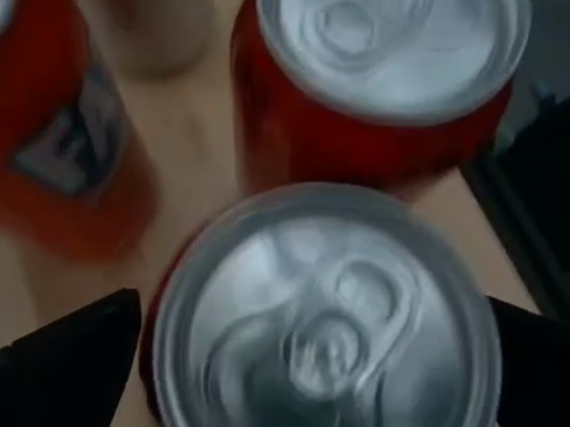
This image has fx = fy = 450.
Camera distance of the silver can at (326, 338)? About 7.1 cm from the camera.
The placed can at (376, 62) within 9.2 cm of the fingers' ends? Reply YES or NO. YES
